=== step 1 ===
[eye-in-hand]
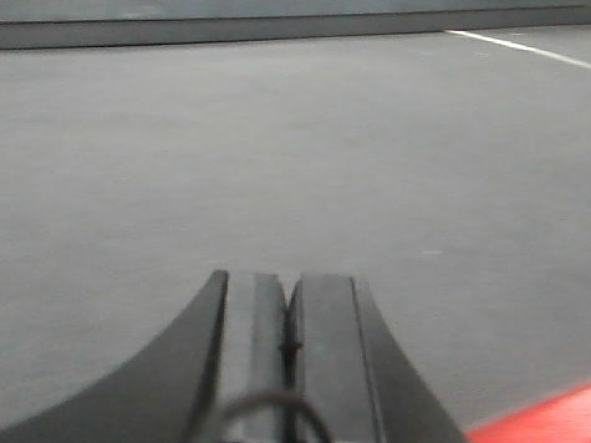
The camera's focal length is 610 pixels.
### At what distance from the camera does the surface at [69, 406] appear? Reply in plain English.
About 3.1 in from the camera.

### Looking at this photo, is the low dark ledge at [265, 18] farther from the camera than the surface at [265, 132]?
yes

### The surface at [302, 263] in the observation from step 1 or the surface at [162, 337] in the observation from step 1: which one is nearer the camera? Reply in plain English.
Looks like the surface at [162, 337] in the observation from step 1.

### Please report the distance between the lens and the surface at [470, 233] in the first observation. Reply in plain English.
It's 18.4 in away.

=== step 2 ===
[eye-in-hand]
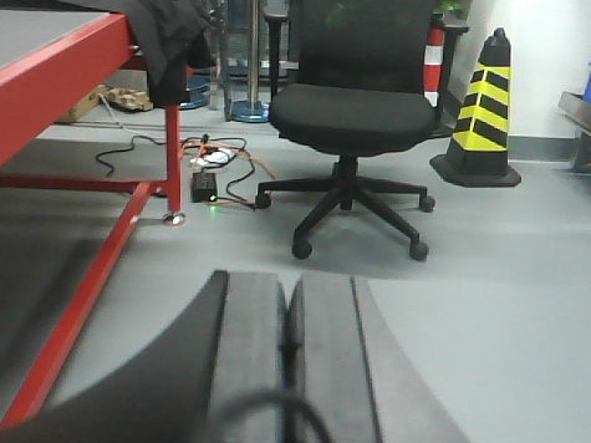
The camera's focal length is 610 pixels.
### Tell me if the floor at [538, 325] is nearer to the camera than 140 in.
yes

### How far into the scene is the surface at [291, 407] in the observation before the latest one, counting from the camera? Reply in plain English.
The depth is 3.3 in.

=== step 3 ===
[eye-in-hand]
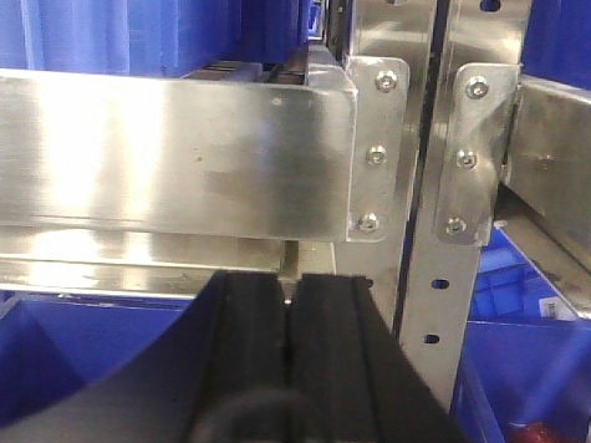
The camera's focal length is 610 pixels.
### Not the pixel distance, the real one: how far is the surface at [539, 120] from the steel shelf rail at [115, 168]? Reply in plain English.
Somewhere around 8.9 in.

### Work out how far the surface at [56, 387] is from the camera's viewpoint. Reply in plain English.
Approximately 34.9 in.

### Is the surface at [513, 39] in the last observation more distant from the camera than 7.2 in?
yes

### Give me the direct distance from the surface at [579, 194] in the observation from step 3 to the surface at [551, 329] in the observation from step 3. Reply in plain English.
roughly 26.3 in

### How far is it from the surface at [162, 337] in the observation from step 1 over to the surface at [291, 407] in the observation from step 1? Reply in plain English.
Approximately 1.1 in.

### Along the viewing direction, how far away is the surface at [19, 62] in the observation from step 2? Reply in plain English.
The surface at [19, 62] in the observation from step 2 sits about 32.2 in away.

